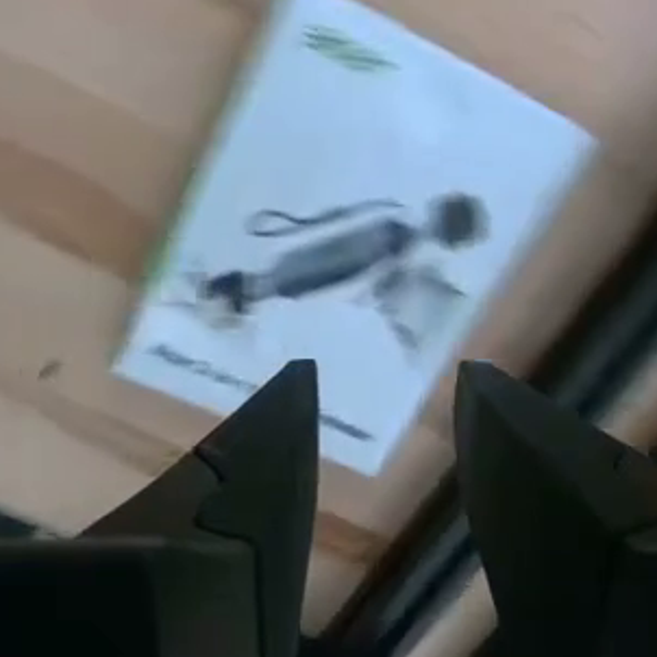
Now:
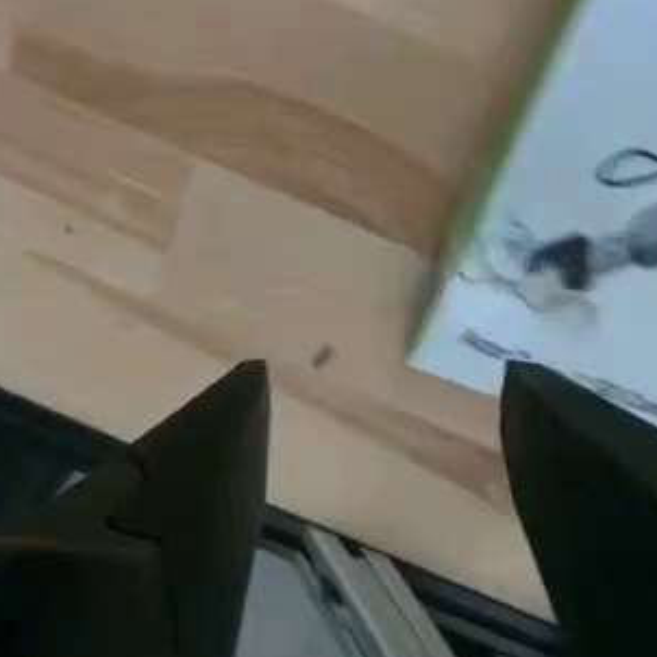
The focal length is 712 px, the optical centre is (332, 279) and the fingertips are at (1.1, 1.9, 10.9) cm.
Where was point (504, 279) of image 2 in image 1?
[187, 302]
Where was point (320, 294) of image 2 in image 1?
[46, 313]
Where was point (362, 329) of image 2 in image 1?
[77, 343]
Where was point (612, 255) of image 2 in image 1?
[262, 287]
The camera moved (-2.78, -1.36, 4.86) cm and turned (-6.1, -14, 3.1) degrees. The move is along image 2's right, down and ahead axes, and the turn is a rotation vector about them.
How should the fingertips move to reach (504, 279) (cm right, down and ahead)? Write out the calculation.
Same point in image 1: (187, 302)
Lens distortion: small
With the camera's turn undone = (187, 302) rotated by (6.1, 14, -3.1) degrees = (362, 229)
Disparity in x = 362 - 504 = -142 px
Pixels from centre = 362 - 332 = 30 px
Depth = (focal length * move right - pixels from centre * move ahead) / disparity = (712 * (-2.78) - 30 * 4.86) / (-142) = (-1979.36 - 145.8) / (-142) = -2125.16 / (-142) = 15.0 cm
Right of the camera = (x - centre x) * depth / focal length = (504 - 332) * 15.0 / 712 = 3.6 cm
Down from the camera = (y - centre y) * depth / focal length = (279 - 279) * 15.0 / 712 = 0.0 cm
From the fingertips = (right, down, depth) - fingertips = (3.6, 0.0, 15.0) - (1.1, 1.9, 10.9) = (2.5, -1.9, 4.1) cm
Is that point where the fingertips would close? no
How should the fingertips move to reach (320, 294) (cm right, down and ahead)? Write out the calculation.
Same point in image 1: (46, 313)
Lens distortion: small
With the camera's turn undone = (46, 313) rotated by (6.1, 14, -3.1) degrees = (234, 247)
Disparity in x = 234 - 320 = -86 px
Pixels from centre = 234 - 332 = -98 px
Depth = (focal length * move right - pixels from centre * move ahead) / disparity = (712 * (-2.78) - (-98) * 4.86) / (-86) = (-1979.36 - (-476.28)) / (-86) = -1503.08 / (-86) = 17.5 cm
Right of the camera = (x - centre x) * depth / focal length = (320 - 332) * 17.5 / 712 = -0.3 cm
Down from the camera = (y - centre y) * depth / focal length = (294 - 279) * 17.5 / 712 = 0.4 cm
From the fingertips = (right, down, depth) - fingertips = (-0.3, 0.4, 17.5) - (1.1, 1.9, 10.9) = (-1.4, -1.5, 6.6) cm
Is that point where the fingertips would close? no
